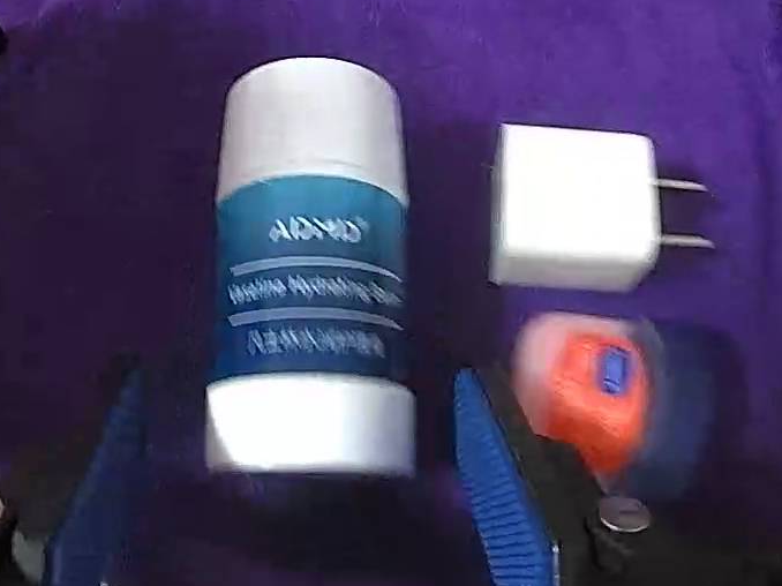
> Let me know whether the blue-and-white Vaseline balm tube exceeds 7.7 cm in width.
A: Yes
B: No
B
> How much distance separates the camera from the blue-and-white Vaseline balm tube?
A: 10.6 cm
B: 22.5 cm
A
